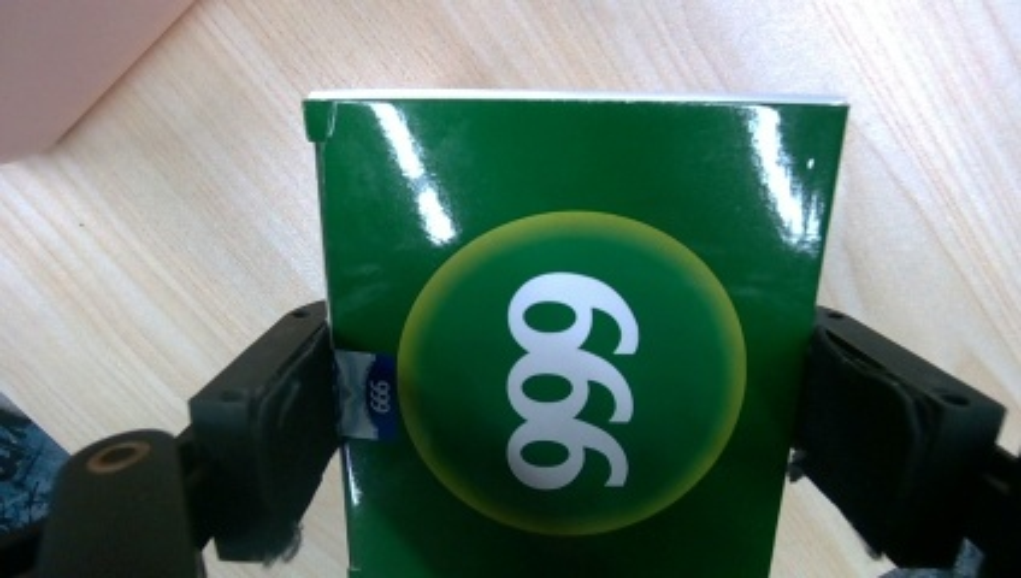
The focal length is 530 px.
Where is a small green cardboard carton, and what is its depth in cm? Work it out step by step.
Pixel: (576, 234)
Opposite edges: (333, 334), (807, 334)
Span in pixels = 807 - 333 = 474 px
Actual span ≈ 6.8 cm
Distance from the camera = focal length · actual span / span in pixels = 530 · 6.8 / 474 = 7.6 cm
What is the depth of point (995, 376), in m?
0.163
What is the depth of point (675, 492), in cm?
8.0
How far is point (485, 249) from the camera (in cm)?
7.2
